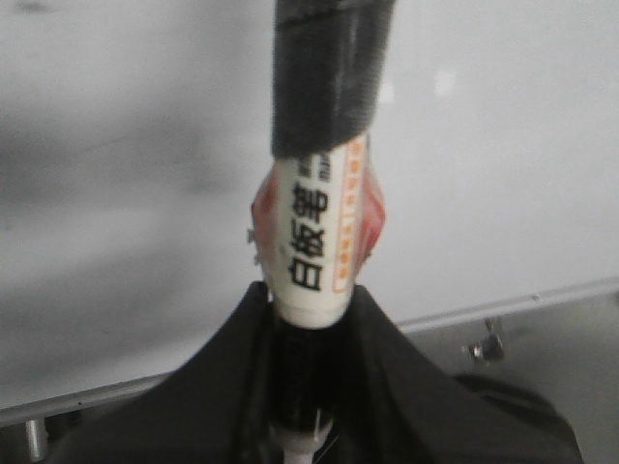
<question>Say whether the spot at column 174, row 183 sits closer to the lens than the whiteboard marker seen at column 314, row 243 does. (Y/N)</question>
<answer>N.</answer>
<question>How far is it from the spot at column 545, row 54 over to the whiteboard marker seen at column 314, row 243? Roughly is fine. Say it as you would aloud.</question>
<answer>Five inches.</answer>
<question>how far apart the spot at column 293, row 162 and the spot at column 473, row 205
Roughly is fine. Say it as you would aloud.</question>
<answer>Six inches.</answer>
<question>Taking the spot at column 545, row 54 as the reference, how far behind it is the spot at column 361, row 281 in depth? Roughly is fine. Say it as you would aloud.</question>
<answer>Three inches.</answer>
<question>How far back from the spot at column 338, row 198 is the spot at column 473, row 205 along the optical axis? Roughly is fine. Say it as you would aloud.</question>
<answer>Six inches.</answer>
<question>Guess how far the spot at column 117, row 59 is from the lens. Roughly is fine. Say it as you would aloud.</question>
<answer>Six inches.</answer>
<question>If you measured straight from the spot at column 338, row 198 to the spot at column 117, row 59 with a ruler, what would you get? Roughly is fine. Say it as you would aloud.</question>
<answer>Four inches.</answer>
